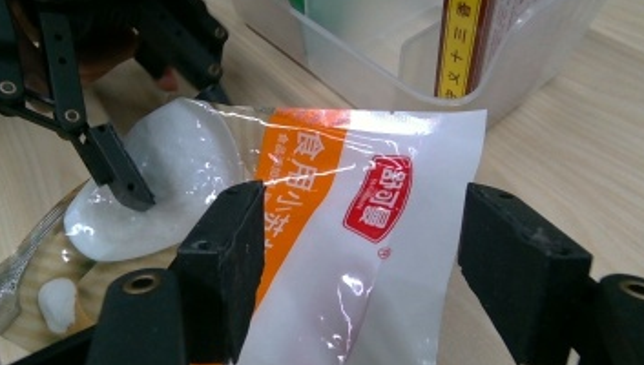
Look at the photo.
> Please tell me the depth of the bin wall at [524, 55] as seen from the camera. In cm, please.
approximately 18.9 cm
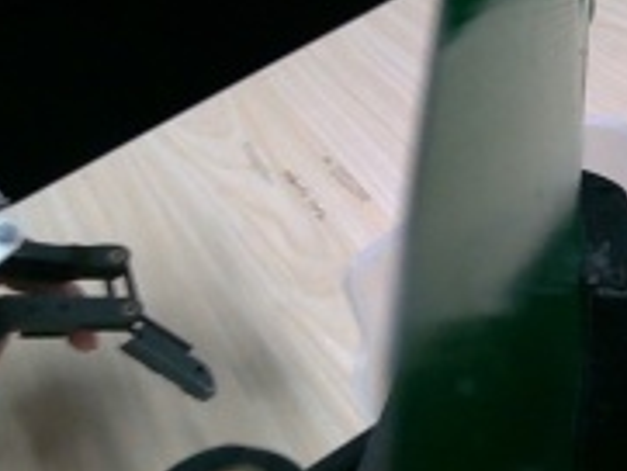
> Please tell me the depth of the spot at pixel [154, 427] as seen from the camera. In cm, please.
approximately 37.9 cm
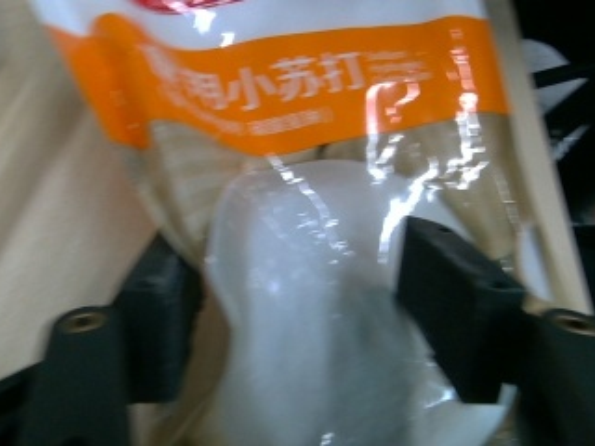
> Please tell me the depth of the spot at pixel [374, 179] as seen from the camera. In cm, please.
approximately 11.5 cm
